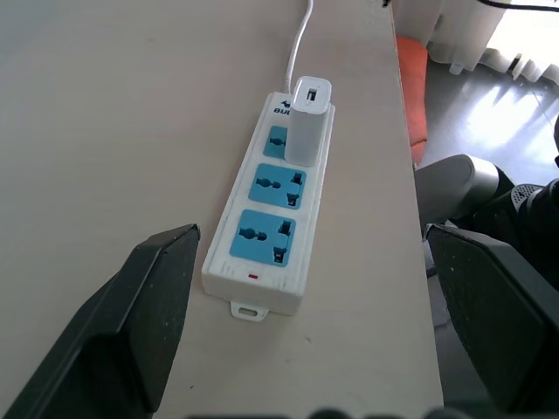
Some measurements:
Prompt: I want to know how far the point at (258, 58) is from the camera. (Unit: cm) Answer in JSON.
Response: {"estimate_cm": 36.6}

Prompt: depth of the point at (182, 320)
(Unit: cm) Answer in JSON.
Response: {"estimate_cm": 8.7}

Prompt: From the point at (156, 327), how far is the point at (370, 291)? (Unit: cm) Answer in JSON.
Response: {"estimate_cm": 17.7}

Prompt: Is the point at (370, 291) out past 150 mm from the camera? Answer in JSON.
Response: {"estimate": true}

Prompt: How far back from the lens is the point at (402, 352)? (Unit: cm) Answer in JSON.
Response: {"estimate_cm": 20.2}

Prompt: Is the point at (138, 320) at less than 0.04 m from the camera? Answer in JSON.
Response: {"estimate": false}

